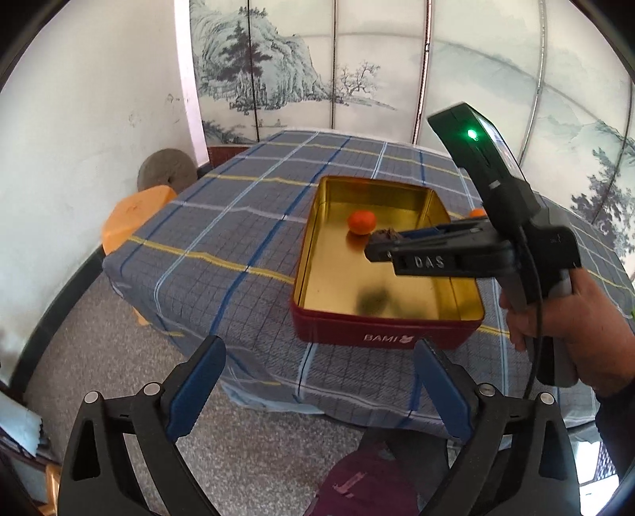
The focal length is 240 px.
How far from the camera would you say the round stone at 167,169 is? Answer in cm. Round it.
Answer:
131 cm
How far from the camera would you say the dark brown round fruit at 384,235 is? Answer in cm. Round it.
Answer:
22 cm
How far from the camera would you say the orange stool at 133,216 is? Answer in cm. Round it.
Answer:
67 cm
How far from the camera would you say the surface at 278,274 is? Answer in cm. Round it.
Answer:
28 cm
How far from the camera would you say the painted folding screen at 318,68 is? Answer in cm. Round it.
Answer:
96 cm
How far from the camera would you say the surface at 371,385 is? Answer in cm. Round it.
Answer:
19 cm
